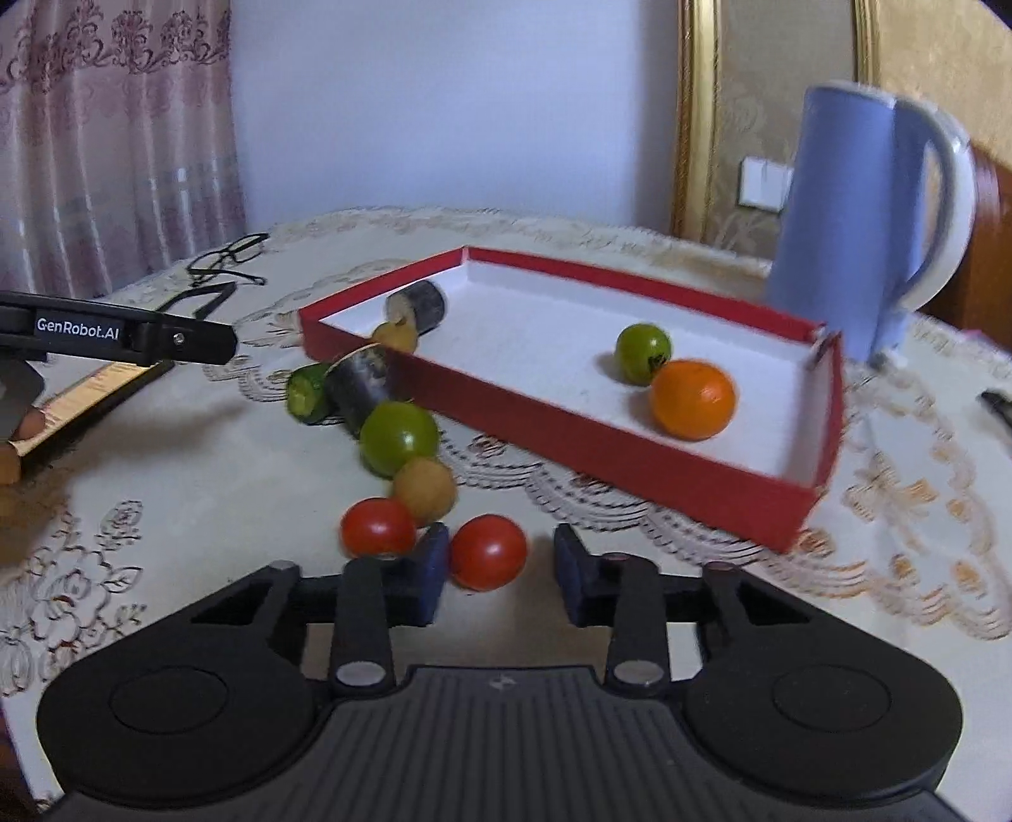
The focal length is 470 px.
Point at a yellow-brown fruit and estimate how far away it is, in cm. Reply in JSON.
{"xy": [424, 490], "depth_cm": 17.3}
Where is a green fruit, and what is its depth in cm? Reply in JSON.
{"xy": [642, 353], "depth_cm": 25.7}
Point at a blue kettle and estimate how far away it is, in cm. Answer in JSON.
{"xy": [867, 214], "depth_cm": 25.7}
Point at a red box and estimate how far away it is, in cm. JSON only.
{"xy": [569, 435], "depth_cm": 19.9}
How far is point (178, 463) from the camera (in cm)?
21.4
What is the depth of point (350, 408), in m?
0.218
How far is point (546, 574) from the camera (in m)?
0.164
